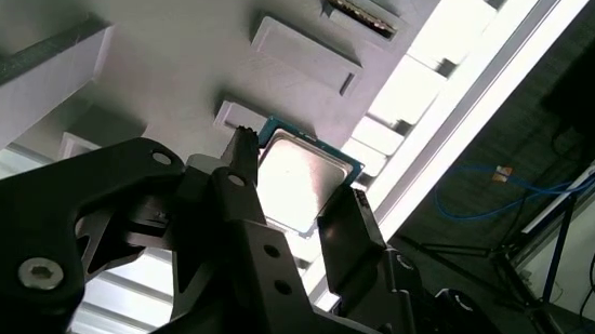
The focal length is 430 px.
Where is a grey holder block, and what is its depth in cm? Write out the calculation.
Location: (277, 40)
Edges: (258, 30), (356, 82)
Size in the image = sqrt((356 - 258)**2 + (82 - 30)**2) = 111 px
Real size ~ 5.8 cm
Depth = focal length * real size / size in the image = 430 * 5.8 / 111 = 22.5 cm
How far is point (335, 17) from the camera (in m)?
0.197
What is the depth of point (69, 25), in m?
0.221
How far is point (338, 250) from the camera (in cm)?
14.4
